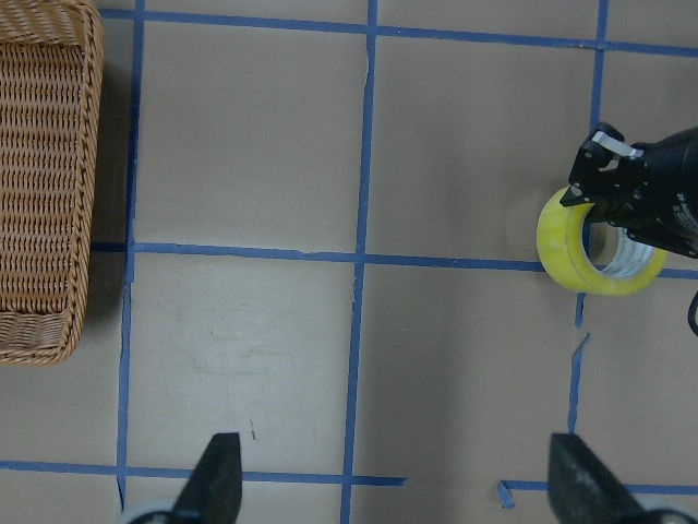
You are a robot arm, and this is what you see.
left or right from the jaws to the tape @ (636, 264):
right
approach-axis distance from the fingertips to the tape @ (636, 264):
13 inches
